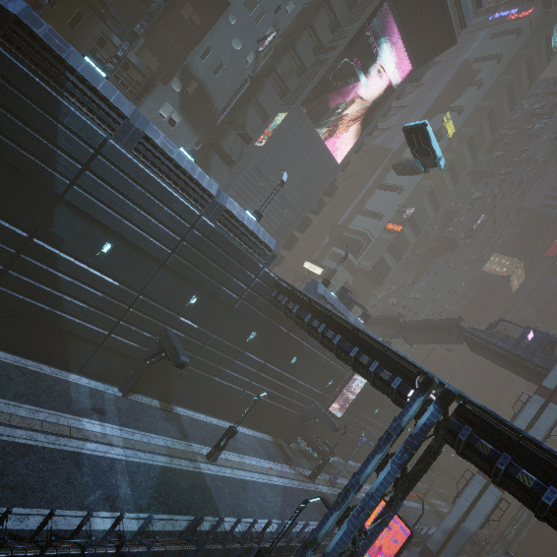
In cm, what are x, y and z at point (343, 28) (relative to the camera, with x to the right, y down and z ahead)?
(679, -2625, 3361)

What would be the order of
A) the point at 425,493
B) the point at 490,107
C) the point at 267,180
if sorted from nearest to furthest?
the point at 267,180, the point at 425,493, the point at 490,107

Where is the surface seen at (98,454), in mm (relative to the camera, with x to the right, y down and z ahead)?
(-8299, 8108, 14105)

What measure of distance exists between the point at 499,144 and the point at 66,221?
85.7 m

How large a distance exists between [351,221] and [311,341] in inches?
1453

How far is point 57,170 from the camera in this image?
1423 centimetres

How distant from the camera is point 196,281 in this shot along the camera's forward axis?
19949 mm

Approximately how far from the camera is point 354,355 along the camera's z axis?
653 inches

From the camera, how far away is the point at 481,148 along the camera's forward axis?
60.7 meters

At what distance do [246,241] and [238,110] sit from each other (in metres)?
17.6

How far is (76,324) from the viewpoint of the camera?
16.9 metres

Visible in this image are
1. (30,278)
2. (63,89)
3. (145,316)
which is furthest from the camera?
(145,316)

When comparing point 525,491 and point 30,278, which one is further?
point 30,278

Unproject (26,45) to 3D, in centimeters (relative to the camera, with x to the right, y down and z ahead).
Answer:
(-1040, -957, 1262)

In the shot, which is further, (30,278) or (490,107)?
(490,107)

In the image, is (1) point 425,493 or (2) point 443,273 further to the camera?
(2) point 443,273

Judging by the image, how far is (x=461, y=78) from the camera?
61.4m

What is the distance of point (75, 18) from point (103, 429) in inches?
1079

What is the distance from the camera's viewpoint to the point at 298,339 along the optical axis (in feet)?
88.8

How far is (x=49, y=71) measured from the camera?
13.3 meters

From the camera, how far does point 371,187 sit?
200ft

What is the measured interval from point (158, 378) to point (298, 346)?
11.7 metres

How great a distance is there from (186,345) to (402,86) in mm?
37972
